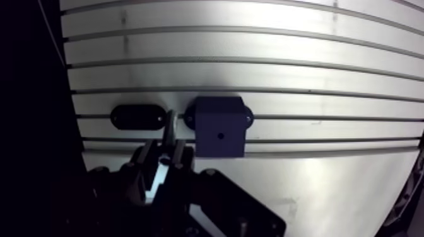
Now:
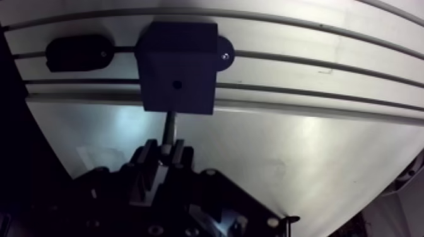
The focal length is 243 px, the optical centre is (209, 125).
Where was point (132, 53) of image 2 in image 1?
[182, 119]
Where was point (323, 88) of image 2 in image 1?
[316, 135]
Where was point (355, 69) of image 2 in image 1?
[338, 117]
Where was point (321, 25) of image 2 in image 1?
[309, 90]
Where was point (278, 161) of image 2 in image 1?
[290, 200]
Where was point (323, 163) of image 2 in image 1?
[326, 198]
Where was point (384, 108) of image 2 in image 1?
[367, 144]
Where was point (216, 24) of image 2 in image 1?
[240, 97]
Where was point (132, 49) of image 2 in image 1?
[181, 116]
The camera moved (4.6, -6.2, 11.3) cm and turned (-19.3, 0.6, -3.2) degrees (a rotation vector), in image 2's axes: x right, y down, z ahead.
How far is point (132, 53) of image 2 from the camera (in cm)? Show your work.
Same point in image 1: (182, 119)
Lens distortion: too large to triangulate
Depth ≈ 28.0 cm
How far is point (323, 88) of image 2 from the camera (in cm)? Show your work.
Same point in image 1: (316, 135)
Lens distortion: too large to triangulate
Depth ≈ 30.9 cm
